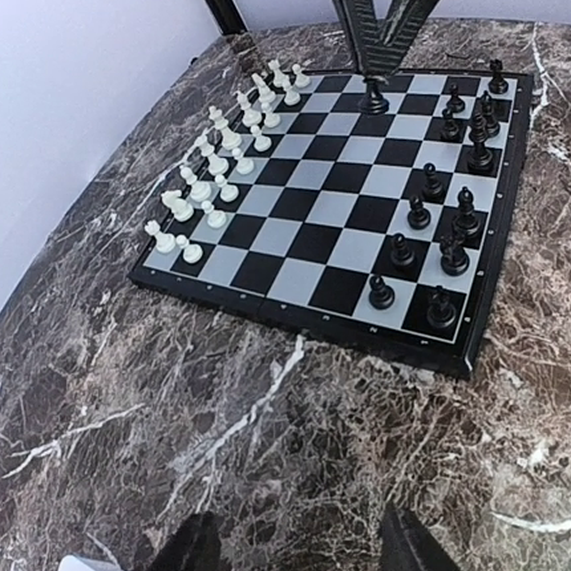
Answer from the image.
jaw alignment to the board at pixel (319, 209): 18 mm to the right and 7 mm up
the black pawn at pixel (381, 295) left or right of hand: right
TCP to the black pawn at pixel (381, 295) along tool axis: 177 mm
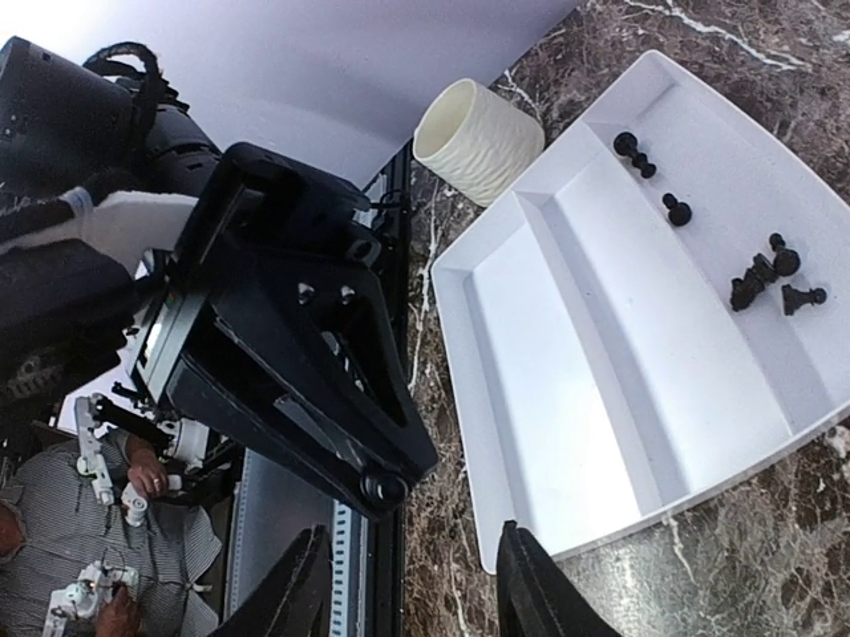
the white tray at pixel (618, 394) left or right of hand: right
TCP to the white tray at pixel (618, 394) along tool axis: 137 mm
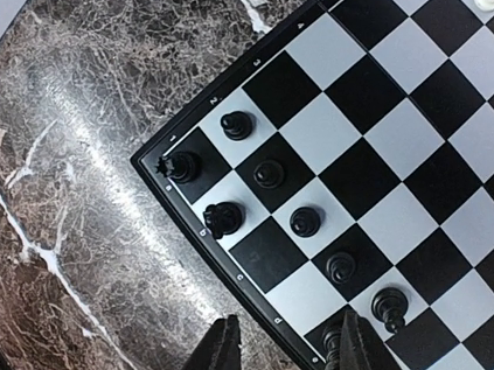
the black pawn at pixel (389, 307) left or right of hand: right
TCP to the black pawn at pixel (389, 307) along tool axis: 65 mm
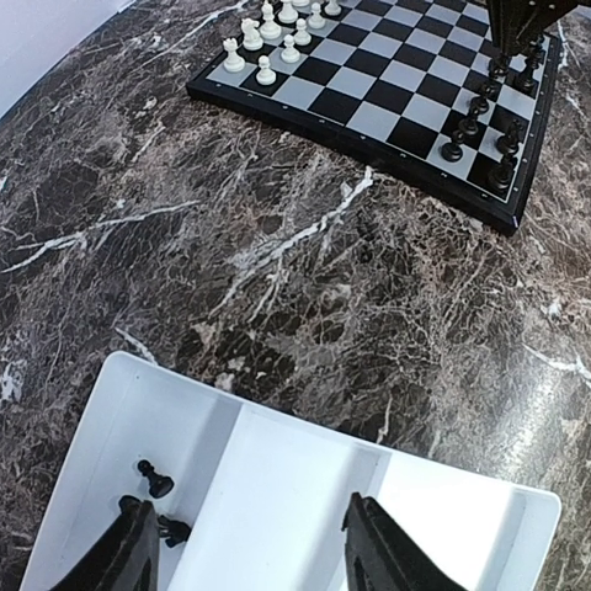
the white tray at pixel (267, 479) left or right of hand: right
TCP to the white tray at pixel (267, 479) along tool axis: 99 mm
